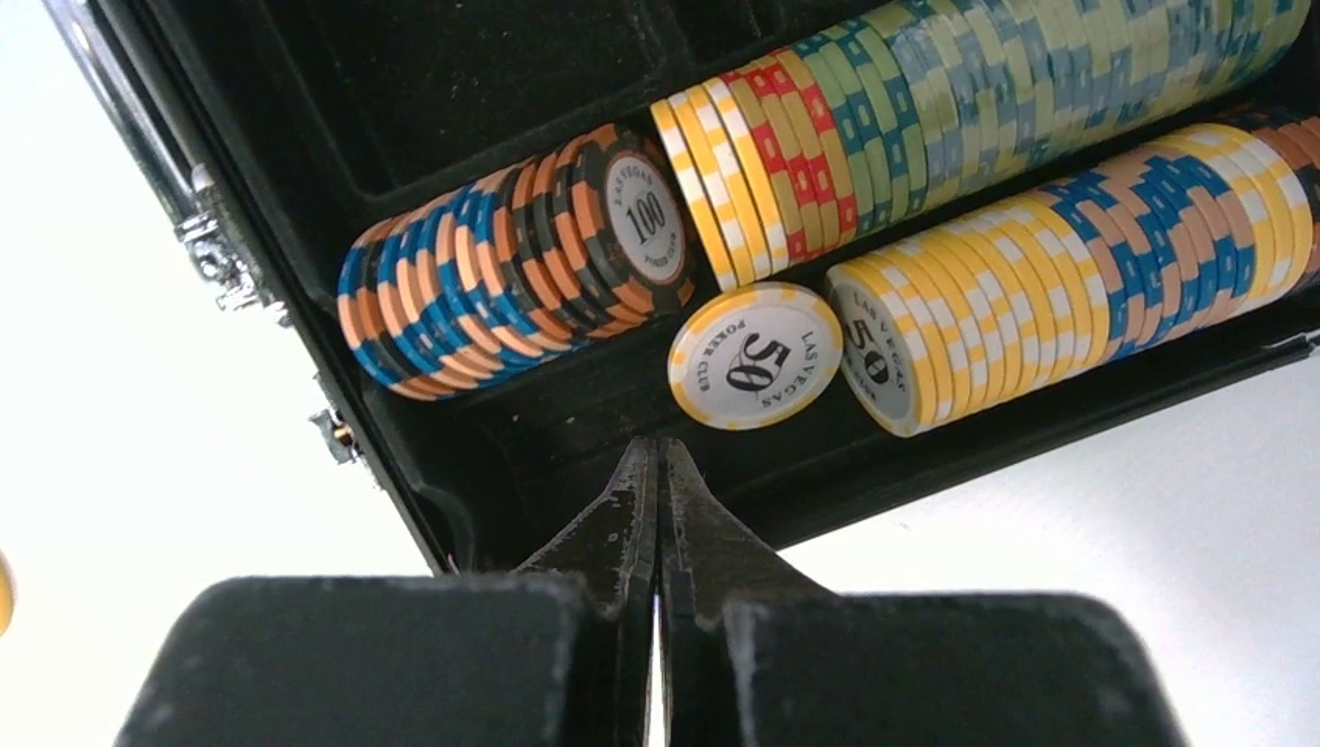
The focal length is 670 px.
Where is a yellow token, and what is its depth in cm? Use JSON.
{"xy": [671, 136], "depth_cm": 11.9}
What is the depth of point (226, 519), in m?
0.188
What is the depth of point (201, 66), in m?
0.118
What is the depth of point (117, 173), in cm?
16.3
